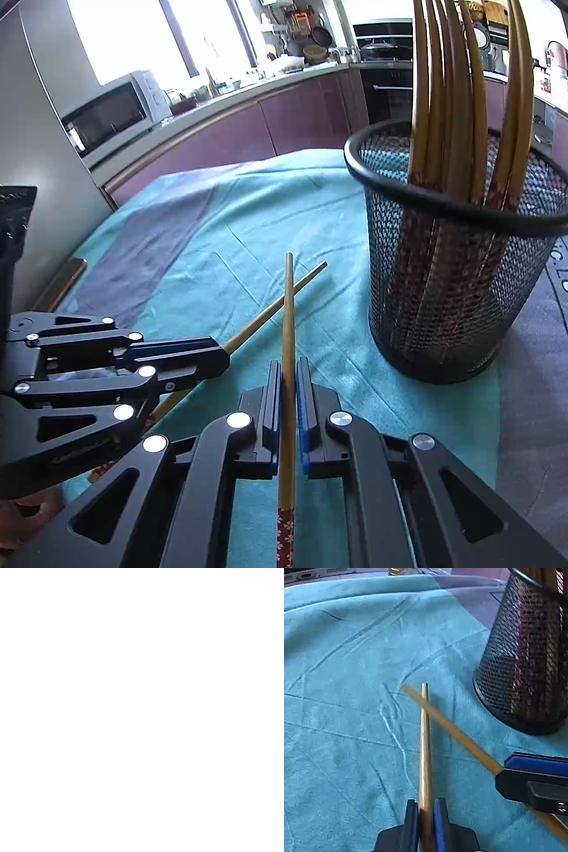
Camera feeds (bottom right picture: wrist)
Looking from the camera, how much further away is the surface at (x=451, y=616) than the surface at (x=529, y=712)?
0.097 metres
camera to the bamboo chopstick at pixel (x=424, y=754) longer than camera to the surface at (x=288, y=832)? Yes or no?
yes
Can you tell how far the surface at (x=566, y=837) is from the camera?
0.121 metres
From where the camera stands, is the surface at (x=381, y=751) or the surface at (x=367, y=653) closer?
the surface at (x=381, y=751)
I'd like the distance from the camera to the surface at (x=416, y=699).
0.177 metres
